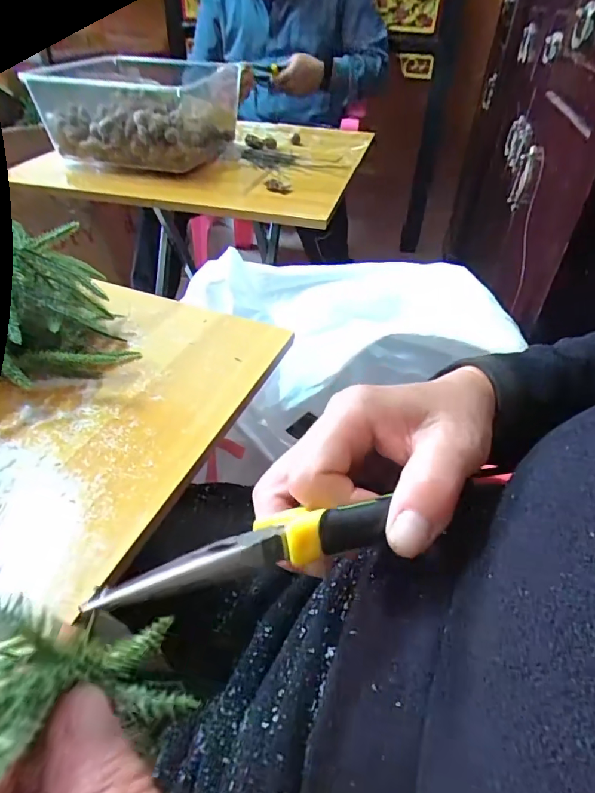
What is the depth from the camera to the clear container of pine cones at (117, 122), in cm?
92.2
